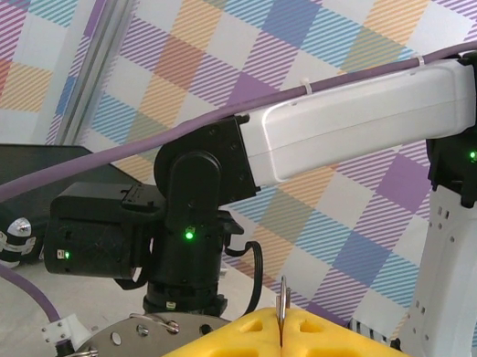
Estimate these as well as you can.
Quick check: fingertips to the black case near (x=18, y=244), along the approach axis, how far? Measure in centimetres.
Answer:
Roughly 26.4 cm.
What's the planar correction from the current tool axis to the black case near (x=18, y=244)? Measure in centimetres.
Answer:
Move 28.9 cm left and 15.1 cm down.
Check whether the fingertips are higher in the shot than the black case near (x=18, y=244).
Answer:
No.
